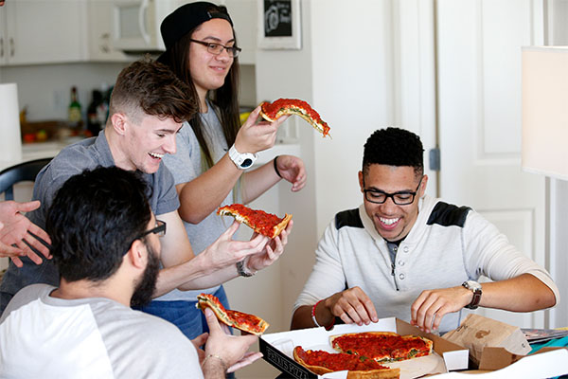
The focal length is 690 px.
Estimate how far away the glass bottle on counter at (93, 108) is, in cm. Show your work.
Opposite edges: (95, 89), (93, 136)
Actual size: about 38.5 cm
Size in the image = sqrt((95 - 93)^2 + (136 - 89)^2) = 47 px
Distance = focal length * actual size / size in the image = 690 * 38.5 / 47 = 565.2 cm
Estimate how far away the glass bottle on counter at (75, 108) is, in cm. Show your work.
Opposite edges: (75, 86), (75, 126)
Actual size: about 33.0 cm
Size in the image = 126 - 86 = 40 px
Distance = focal length * actual size / size in the image = 690 * 33.0 / 40 = 569.2 cm
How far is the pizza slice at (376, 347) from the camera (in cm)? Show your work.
Opposite edges: (331, 346), (433, 346)
Actual size: about 27.2 cm
Size in the image = 433 - 331 = 102 px
Distance = focal length * actual size / size in the image = 690 * 27.2 / 102 = 184.0 cm
